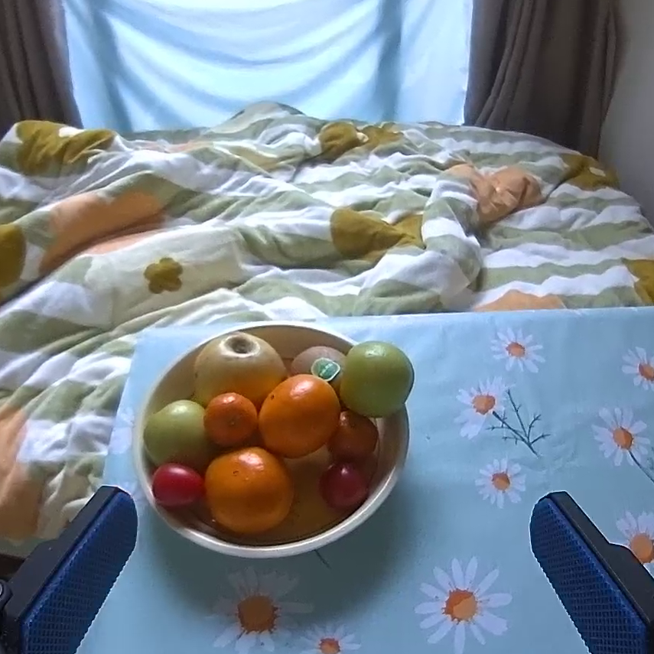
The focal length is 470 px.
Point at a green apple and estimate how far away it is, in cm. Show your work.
Pixel: (375, 378)
Endpoints: (363, 416), (388, 343)
Apparent size = √((388 − 363)² + (416 − 343)²) = 77 px
True size ≈ 5.2 cm
Distance from the camera = focal length × true size ÷ apparent size = 470 × 5.2 ÷ 77 = 31.7 cm
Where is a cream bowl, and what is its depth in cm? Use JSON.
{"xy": [389, 479], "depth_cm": 29.8}
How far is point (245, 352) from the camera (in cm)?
33.8
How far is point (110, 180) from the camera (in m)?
0.81
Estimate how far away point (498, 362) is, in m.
0.41
